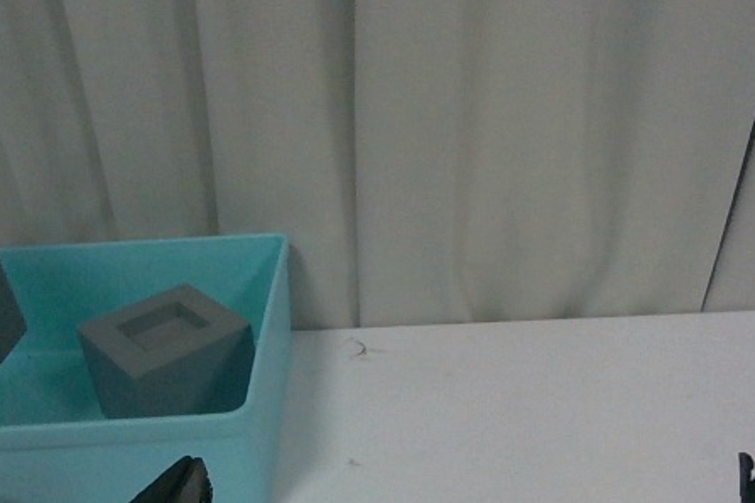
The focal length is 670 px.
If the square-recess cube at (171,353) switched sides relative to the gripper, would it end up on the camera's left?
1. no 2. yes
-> 1. no
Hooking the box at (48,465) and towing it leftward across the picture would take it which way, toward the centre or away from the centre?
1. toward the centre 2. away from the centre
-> 2. away from the centre
